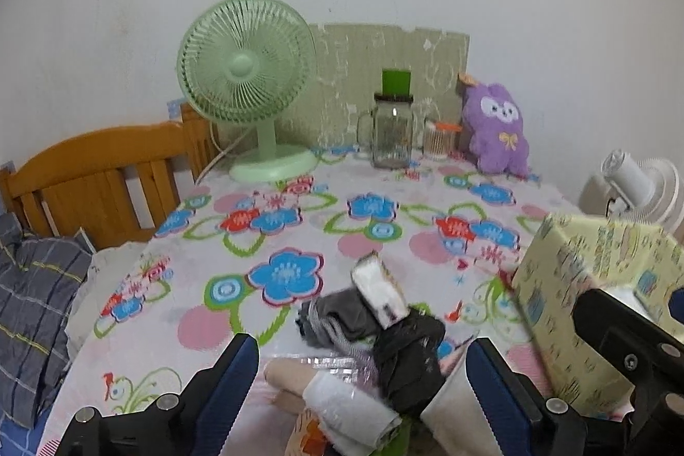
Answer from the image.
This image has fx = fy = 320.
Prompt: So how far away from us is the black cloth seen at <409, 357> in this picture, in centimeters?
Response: Approx. 20.6 cm

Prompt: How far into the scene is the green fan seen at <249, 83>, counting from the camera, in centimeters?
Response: Approx. 39.4 cm

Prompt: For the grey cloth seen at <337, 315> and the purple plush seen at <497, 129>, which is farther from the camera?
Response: The purple plush

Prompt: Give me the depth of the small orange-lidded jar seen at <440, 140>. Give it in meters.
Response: Approx. 0.612 m

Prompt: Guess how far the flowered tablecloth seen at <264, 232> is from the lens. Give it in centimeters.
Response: Approx. 40.0 cm

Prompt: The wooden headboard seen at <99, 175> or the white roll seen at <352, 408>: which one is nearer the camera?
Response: The white roll

